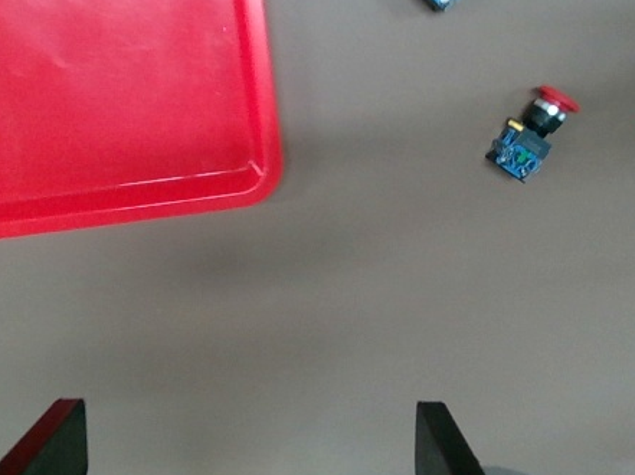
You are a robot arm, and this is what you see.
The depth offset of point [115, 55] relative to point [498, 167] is -7.8 centimetres.
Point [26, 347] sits 50.8 centimetres from the camera.
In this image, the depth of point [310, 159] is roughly 48.0 centimetres.
